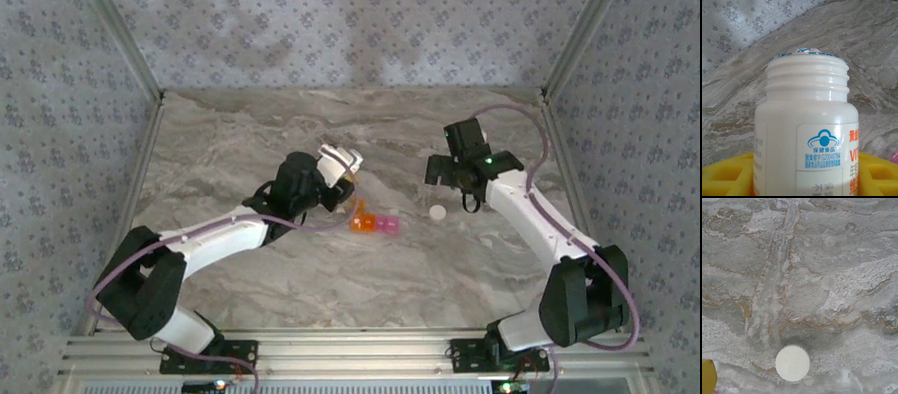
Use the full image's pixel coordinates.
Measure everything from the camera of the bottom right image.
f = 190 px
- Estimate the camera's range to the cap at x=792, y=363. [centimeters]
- Approximately 21.8 centimeters.
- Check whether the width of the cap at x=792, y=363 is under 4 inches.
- yes
